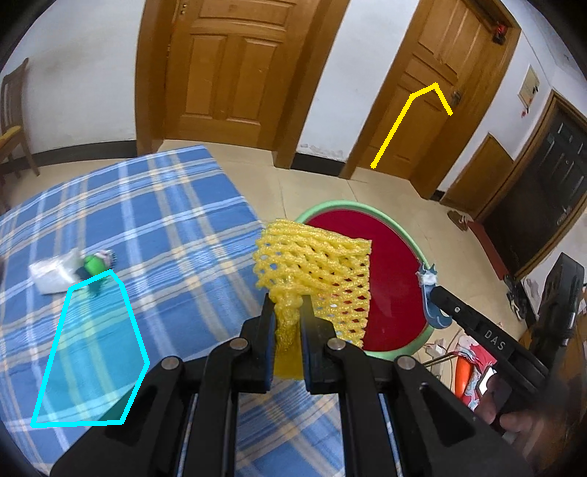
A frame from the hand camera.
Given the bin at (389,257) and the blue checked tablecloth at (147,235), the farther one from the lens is the bin.
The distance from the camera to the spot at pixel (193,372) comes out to 6.4cm.
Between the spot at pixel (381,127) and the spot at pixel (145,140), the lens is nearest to the spot at pixel (145,140).
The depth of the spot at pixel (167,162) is 29.0cm.
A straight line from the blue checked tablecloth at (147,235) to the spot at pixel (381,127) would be 169.5cm long.
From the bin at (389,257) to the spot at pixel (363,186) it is 126.4cm.
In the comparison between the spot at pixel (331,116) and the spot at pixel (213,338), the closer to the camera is the spot at pixel (213,338).
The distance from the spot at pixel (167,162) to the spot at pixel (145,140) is 111.0cm.
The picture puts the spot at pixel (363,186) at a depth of 151.9cm.
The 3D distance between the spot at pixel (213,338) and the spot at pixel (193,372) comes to 10.9cm.
